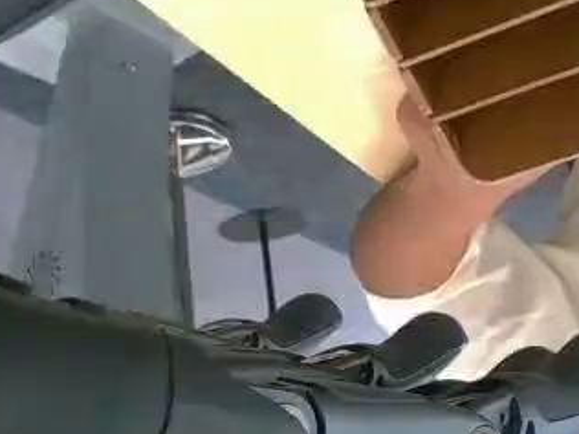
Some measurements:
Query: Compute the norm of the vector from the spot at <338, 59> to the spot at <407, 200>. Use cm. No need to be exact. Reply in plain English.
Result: Measured in 3D, the distance from the spot at <338, 59> to the spot at <407, 200> is 16 centimeters.
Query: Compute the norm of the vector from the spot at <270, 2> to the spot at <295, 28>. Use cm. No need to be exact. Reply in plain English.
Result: Measured in 3D, the distance from the spot at <270, 2> to the spot at <295, 28> is 3 centimeters.
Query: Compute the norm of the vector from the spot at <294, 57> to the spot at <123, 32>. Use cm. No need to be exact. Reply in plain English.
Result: Measured in 3D, the distance from the spot at <294, 57> to the spot at <123, 32> is 122 centimeters.
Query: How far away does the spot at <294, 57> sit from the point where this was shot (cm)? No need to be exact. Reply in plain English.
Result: The spot at <294, 57> is at a depth of 44 centimeters.
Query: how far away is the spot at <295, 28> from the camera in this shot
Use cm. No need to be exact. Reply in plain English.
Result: The distance between the lens and the spot at <295, 28> is 42 centimeters.
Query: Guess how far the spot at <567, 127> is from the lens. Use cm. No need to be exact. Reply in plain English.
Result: The range from the camera to the spot at <567, 127> is 27 centimeters.
